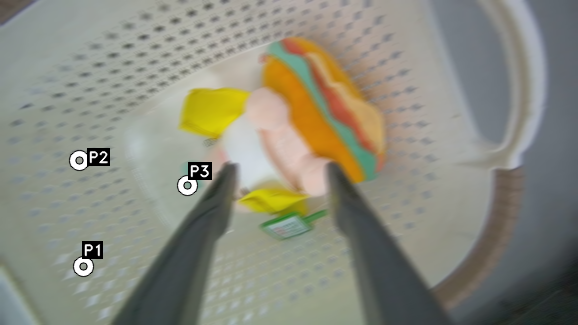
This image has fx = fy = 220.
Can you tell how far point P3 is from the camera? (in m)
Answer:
0.248
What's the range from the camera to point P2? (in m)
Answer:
0.191
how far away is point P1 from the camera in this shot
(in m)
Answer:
0.166
